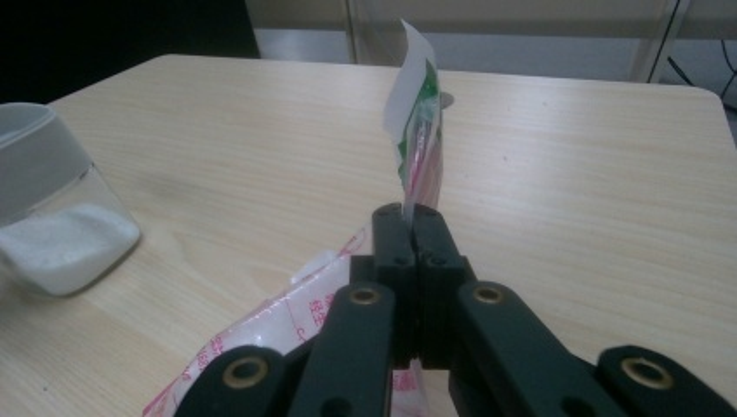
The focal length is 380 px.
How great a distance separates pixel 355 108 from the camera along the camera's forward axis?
1.340 ft

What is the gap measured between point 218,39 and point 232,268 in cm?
136.3

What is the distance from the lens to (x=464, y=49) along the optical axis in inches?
87.81

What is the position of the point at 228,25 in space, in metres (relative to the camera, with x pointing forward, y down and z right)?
(1.378, -0.679, -0.508)

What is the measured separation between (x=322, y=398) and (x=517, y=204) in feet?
0.81

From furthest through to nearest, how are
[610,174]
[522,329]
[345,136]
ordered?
1. [345,136]
2. [610,174]
3. [522,329]

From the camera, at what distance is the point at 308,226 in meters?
0.28

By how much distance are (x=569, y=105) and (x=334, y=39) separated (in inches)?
79.11

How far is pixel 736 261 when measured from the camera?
0.21 meters

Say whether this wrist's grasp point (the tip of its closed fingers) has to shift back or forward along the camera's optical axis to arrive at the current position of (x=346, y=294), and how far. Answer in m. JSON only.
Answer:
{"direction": "back", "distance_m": 0.040}

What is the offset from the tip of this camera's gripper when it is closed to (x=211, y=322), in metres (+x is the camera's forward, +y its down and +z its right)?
(0.110, 0.058, -0.101)

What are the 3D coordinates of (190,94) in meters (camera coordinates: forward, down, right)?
(0.500, -0.154, -0.235)

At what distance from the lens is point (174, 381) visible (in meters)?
0.18

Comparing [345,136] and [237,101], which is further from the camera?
[237,101]

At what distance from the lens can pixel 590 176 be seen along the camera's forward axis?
0.28 m

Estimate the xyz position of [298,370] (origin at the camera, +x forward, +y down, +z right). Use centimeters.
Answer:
(6.2, 2.7, -1.1)

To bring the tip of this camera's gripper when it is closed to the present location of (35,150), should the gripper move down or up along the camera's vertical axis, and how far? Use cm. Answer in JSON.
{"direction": "up", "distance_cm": 4.2}

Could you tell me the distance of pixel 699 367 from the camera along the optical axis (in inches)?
6.69

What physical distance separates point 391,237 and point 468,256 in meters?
0.16

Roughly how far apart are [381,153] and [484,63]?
1.99 m

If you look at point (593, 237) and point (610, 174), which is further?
point (610, 174)

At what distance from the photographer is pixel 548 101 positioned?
1.215 ft

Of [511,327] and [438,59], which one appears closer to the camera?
[511,327]

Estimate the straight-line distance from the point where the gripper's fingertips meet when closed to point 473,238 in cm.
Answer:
14.8

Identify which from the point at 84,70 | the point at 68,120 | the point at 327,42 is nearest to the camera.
the point at 68,120

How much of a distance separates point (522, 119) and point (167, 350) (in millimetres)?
335

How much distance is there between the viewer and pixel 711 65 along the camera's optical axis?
124.0 cm
